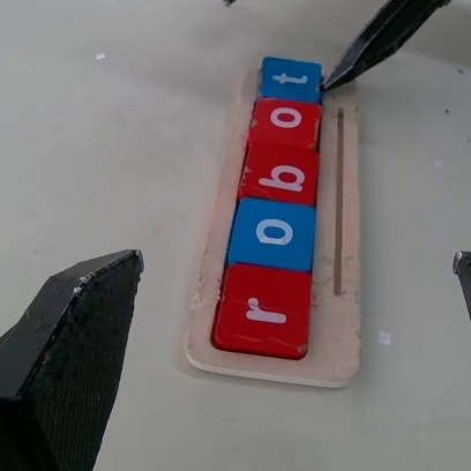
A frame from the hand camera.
If the photo is rotated 90 degrees clockwise, which ends up farther left: the blue block near [273, 236] or the red block near [262, 320]?
A. the red block
B. the blue block
Answer:
A.
The pale wooden tray near [329, 364] should sit in the middle of the final image. Trimming is not allowed, only adding canvas: which side, left or right?
A. right
B. left
Answer:
A.
